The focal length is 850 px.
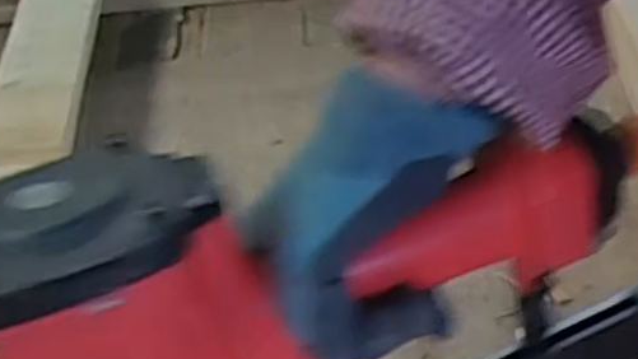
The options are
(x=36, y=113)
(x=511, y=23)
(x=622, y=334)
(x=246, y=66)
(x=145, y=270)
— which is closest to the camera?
(x=145, y=270)

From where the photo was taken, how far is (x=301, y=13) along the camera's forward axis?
0.897 m

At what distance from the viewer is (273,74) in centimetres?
85.2

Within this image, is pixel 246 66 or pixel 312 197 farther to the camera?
pixel 246 66

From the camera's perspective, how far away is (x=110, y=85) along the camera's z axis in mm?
858

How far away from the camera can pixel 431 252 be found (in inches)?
13.94

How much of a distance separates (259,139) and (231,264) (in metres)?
0.464

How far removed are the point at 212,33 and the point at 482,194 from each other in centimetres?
58.2

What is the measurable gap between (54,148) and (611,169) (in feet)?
1.552

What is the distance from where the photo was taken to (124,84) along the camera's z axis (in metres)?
0.861

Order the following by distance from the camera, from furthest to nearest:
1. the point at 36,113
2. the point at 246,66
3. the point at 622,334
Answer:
1. the point at 246,66
2. the point at 36,113
3. the point at 622,334

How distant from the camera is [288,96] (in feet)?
2.749

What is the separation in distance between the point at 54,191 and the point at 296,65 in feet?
1.916

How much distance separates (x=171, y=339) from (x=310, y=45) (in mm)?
618

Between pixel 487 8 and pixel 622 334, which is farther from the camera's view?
pixel 622 334

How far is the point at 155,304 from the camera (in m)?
0.282

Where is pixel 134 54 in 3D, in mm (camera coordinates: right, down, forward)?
(-183, -124, 900)

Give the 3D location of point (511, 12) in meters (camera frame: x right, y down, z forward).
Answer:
(0.068, -0.059, 0.301)

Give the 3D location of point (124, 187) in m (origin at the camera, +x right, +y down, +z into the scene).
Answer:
(-0.064, 0.003, 0.292)

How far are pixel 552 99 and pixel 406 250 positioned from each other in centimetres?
8.3

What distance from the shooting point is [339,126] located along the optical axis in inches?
12.67

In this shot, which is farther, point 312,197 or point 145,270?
point 312,197

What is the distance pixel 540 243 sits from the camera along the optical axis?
1.187 feet
